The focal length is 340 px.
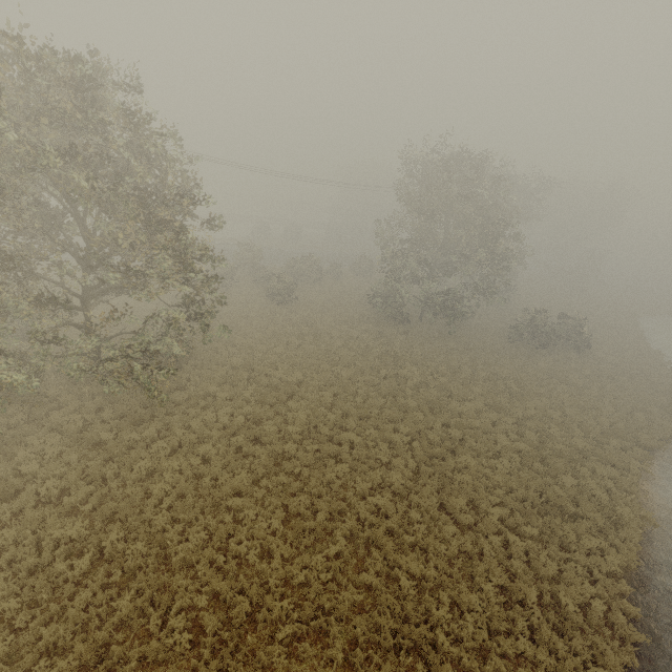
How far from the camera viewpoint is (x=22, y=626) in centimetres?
815

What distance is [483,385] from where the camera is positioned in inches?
880

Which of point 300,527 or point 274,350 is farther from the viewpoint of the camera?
point 274,350

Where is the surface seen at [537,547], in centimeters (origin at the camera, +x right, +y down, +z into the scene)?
(729, 767, 1218)

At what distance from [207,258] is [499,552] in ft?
51.6

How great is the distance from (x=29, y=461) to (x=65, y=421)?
84.8 inches

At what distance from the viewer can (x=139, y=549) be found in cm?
1005

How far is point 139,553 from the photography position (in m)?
10.3

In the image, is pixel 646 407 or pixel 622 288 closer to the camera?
pixel 646 407

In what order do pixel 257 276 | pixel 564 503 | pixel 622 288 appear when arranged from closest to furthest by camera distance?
pixel 564 503 → pixel 257 276 → pixel 622 288

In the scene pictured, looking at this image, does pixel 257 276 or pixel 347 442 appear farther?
pixel 257 276

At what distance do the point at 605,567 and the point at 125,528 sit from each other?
16013mm

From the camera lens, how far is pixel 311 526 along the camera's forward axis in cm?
1174

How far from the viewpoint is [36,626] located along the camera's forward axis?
27.5ft

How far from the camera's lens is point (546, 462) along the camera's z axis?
1669 centimetres

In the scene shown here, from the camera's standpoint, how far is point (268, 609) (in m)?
9.50

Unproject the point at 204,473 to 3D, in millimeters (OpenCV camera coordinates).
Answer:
(-5163, 5368, 13164)

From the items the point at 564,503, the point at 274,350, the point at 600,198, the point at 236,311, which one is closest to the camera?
the point at 564,503

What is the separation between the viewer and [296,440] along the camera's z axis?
15.5m
